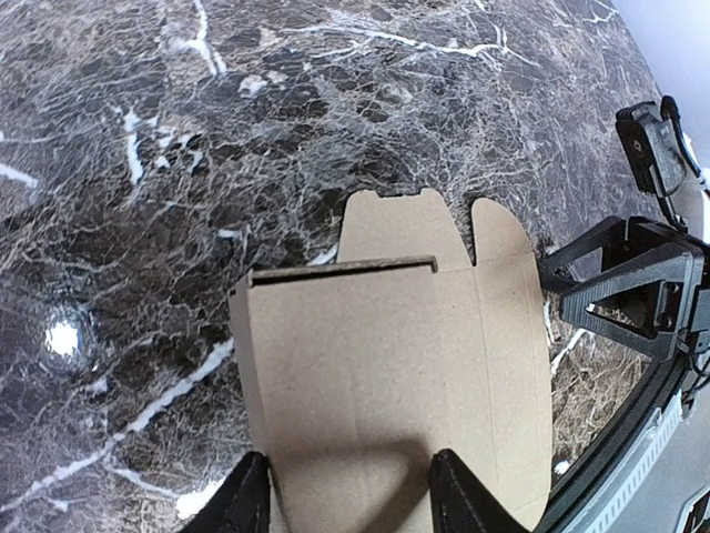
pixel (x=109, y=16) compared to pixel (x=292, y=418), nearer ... Pixel (x=292, y=418).
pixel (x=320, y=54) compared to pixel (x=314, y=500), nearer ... Pixel (x=314, y=500).
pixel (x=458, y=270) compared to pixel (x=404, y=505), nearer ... Pixel (x=404, y=505).
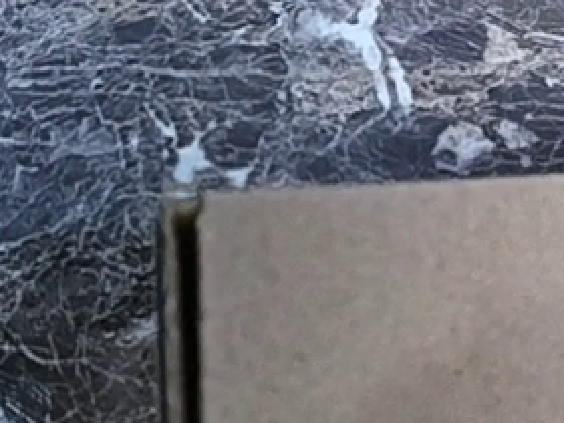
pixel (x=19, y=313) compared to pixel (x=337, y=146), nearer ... Pixel (x=19, y=313).
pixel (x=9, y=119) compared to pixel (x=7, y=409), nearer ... Pixel (x=7, y=409).
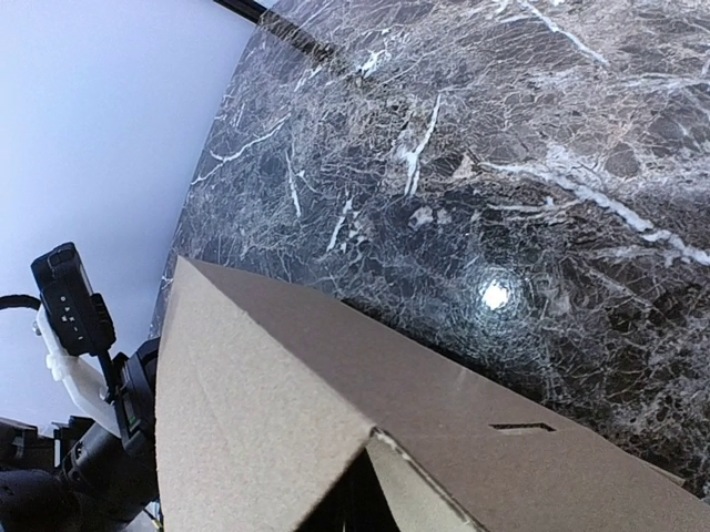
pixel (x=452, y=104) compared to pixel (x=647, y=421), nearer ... Pixel (x=647, y=421).
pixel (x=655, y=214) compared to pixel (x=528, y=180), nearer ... Pixel (x=655, y=214).
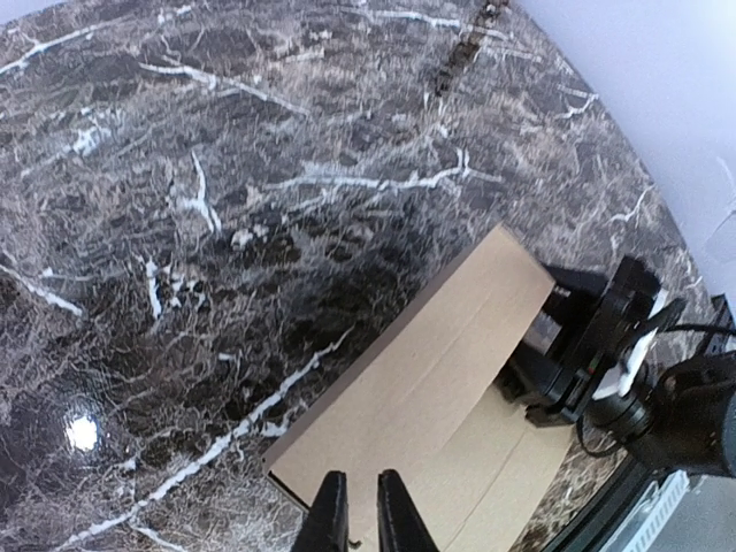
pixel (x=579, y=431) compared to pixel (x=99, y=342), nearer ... Pixel (x=99, y=342).
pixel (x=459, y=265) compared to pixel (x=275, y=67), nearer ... Pixel (x=459, y=265).
